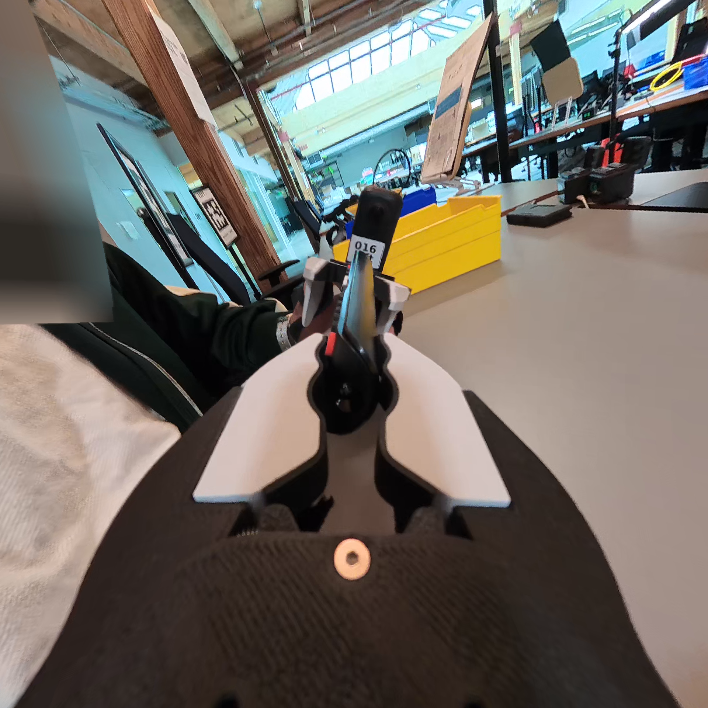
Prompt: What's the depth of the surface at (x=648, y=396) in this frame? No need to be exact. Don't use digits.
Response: Twenty-one centimetres.

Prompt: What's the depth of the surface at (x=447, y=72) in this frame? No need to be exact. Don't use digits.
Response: One hundred eighteen centimetres.

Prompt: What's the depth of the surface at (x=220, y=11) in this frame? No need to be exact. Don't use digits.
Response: Three hundred seventy-eight centimetres.

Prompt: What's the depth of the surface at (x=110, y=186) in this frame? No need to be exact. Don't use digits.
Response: Three hundred fifty-eight centimetres.

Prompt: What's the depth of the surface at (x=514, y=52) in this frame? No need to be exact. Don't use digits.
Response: Four hundred ninety-five centimetres.

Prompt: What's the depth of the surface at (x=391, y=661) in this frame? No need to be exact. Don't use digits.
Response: Four centimetres.

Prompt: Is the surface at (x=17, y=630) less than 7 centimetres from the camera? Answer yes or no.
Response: No.

